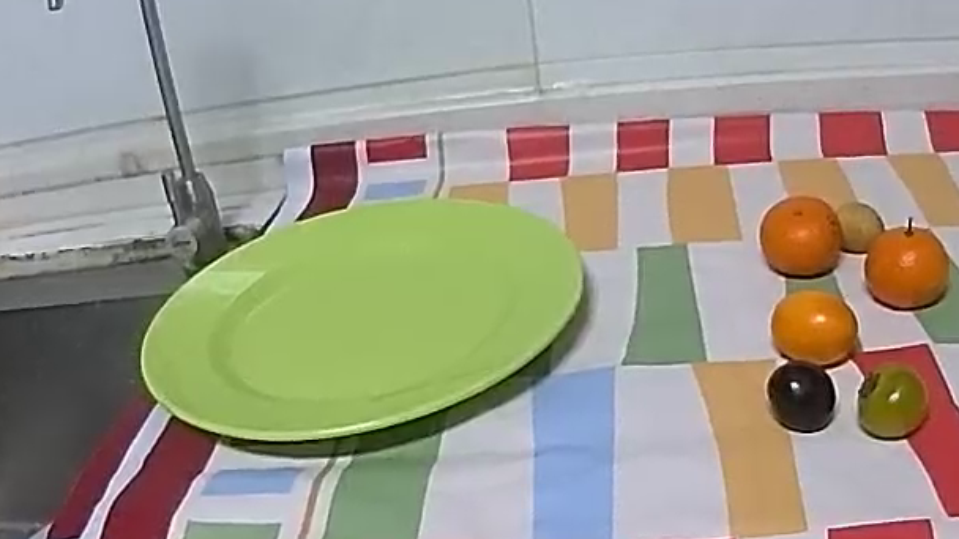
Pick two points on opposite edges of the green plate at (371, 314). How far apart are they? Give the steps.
True size ~ 21.9 cm
Opposite edges: (144, 374), (583, 264)
Size in the image = sqrt((583 - 144)**2 + (374 - 264)**2) = 453 px
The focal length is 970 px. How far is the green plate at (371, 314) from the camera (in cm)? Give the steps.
Depth = focal length * true size / size in the image = 970 * 21.9 / 453 = 46.9 cm
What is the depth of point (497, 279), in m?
0.49
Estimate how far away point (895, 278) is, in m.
0.43
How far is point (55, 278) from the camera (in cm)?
60.0
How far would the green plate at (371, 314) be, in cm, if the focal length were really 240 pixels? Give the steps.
Depth = focal length * true size / size in the image = 240 * 21.9 / 453 = 11.6 cm
